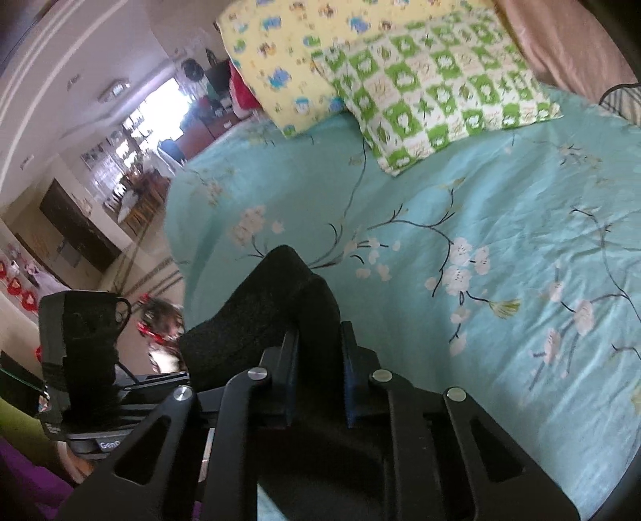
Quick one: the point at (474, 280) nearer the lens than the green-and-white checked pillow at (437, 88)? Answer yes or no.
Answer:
Yes.
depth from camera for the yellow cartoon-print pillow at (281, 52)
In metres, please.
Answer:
0.275 m.
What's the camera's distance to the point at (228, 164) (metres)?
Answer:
0.388 m.
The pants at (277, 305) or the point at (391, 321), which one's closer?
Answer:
The pants at (277, 305).
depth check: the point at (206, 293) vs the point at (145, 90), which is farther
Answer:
The point at (145, 90).
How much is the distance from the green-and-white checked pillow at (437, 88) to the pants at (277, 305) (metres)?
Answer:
0.323 m.
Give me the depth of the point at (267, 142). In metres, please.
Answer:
0.400 m.
